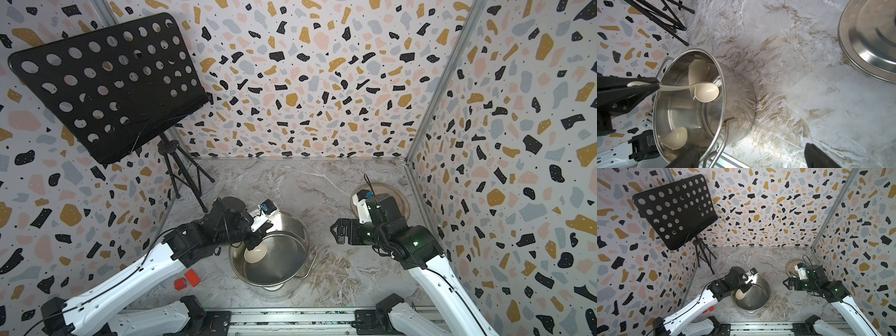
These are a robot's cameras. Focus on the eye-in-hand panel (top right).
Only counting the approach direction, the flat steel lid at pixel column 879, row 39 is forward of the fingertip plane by 20.6 cm.
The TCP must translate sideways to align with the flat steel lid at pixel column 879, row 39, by 27.9 cm to the right.
